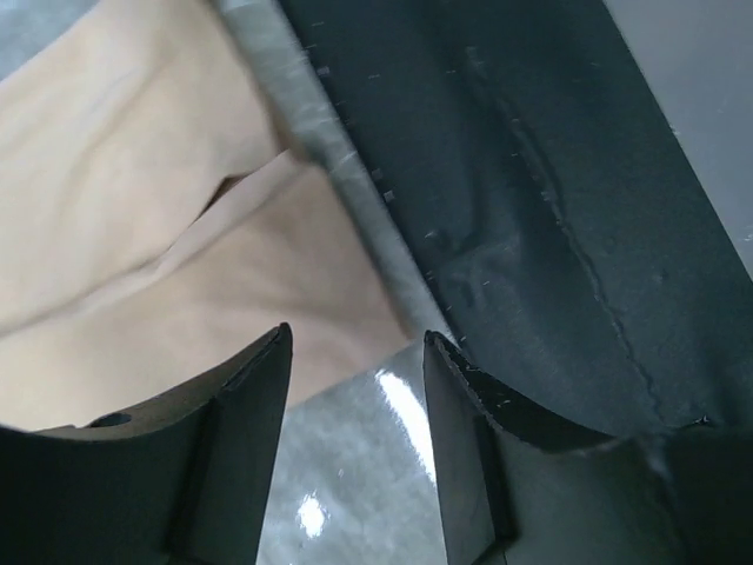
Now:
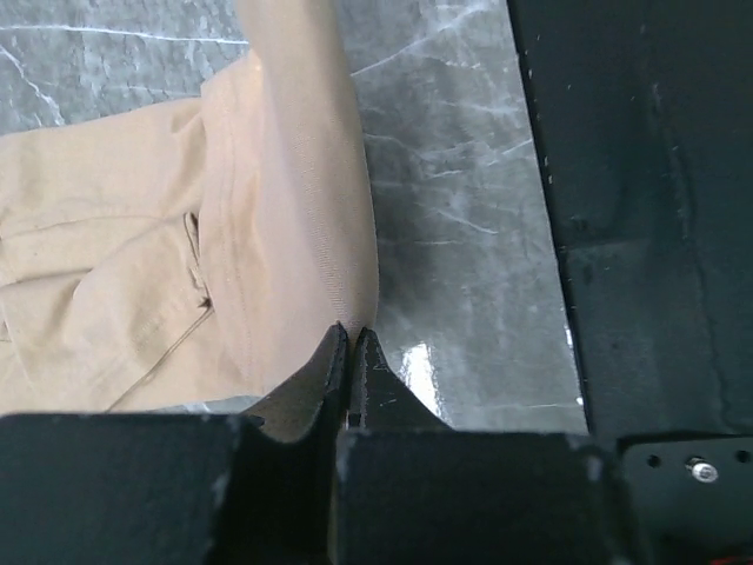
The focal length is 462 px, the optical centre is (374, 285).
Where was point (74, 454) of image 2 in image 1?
on the gripper
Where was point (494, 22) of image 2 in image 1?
[264, 19]
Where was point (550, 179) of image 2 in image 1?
[390, 195]
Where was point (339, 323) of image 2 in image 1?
moved
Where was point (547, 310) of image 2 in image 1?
hidden
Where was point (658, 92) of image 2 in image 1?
[478, 56]
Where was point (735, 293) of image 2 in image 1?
[631, 269]
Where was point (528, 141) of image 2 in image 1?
[351, 156]
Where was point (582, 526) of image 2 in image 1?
on the gripper
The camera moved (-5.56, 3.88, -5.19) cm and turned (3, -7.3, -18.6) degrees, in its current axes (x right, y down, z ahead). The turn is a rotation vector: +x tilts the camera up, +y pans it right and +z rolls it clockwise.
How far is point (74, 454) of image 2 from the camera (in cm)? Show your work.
In image 1: it moves with the camera, so can't triangulate
Depth ≈ 3.2 cm
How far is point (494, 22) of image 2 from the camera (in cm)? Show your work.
In image 1: (264, 19)
Lens distortion: small
With the camera's turn undone = (264, 19) rotated by (-3, 7.3, 18.6) degrees = (408, 42)
Disparity in x = 408 - 494 = -86 px
Pixels from centre = 408 - 374 = 34 px
Depth = (focal length · move right - pixels from centre · move ahead) / disparity = (462 · (-5.56) - 34 · (-5.19)) / (-86) = (-2568.72 - (-176.46)) / (-86) = -2392.26 / (-86) = 27.8 cm
